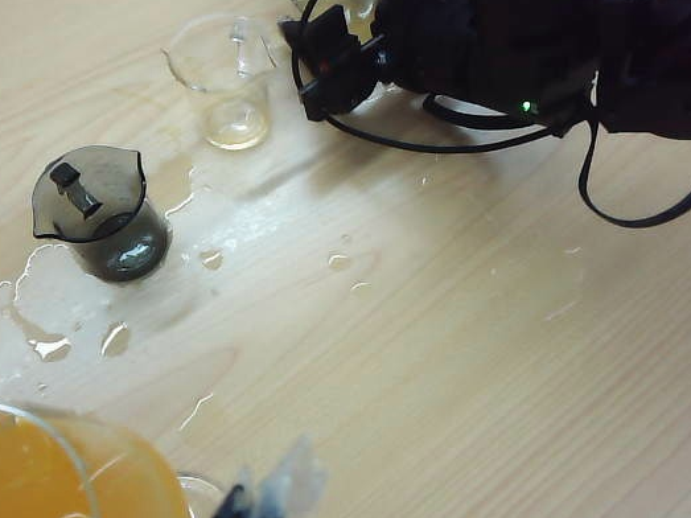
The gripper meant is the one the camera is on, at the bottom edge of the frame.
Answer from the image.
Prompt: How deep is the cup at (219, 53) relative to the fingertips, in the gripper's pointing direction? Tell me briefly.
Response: It's 15 inches.

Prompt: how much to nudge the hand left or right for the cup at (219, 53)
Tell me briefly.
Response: I'd say 2 inches to the left.

